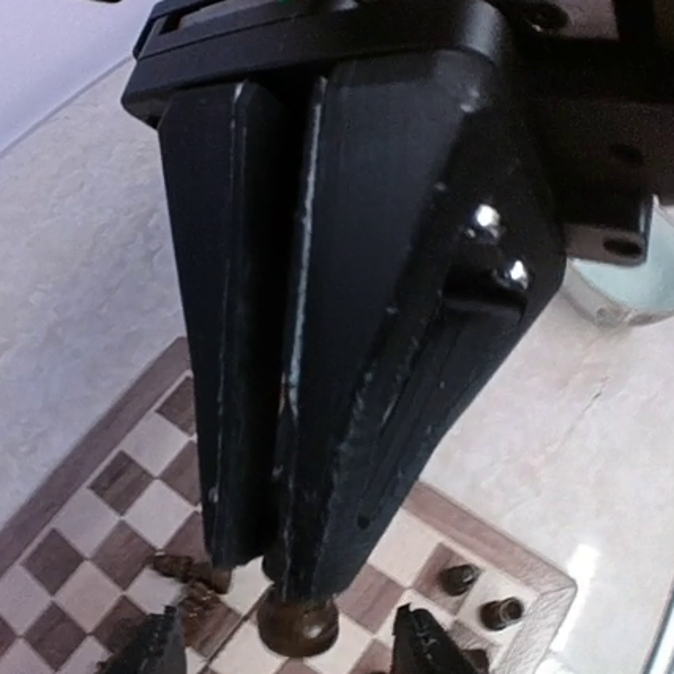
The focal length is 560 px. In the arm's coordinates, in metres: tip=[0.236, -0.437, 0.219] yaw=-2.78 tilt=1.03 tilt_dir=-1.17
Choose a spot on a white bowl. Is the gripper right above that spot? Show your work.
White bowl: at (668, 277)
Going straight down, the gripper lands at: (286, 636)
Gap right in the image: about 0.276 m
Gap up in the image: about 0.224 m
Image right, in the arm's axes = (cos(yaw), sin(yaw)) = (cos(-2.78), sin(-2.78)) = (-0.935, -0.354)
Image up, in the arm's axes = (-sin(yaw), cos(yaw)) = (0.354, -0.935)
Move = gap right * image right + gap up * image up = 0.276 * (-0.935, -0.354) + 0.224 * (0.354, -0.935) = (-0.179, -0.307) m
New position = tip + move = (0.236, -0.437) + (-0.179, -0.307) = (0.057, -0.744) m
Distance to move = sqrt((-0.179)^2 + (-0.307)^2) = 0.355 m
Lined up (within 0.02 m)? 0.355 >= 0.02, so no
